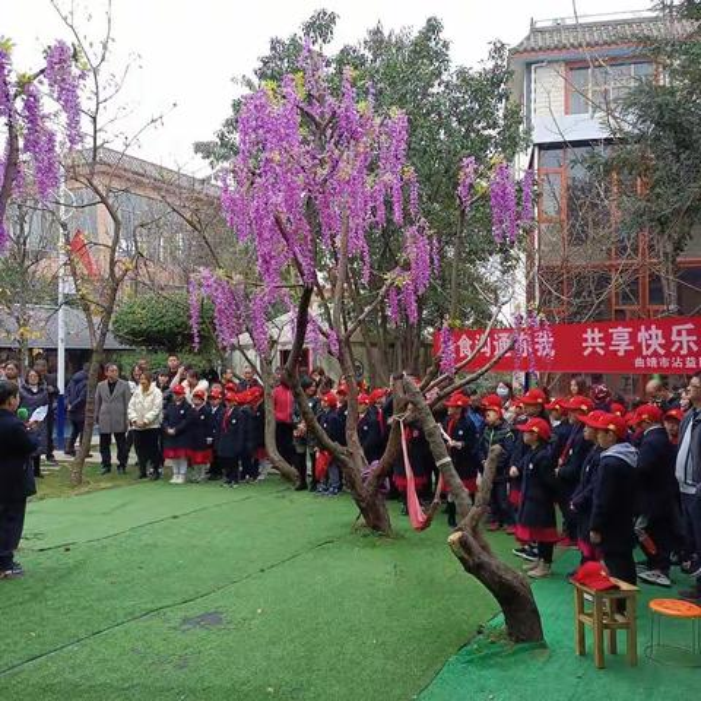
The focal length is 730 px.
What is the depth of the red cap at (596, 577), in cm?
404.7
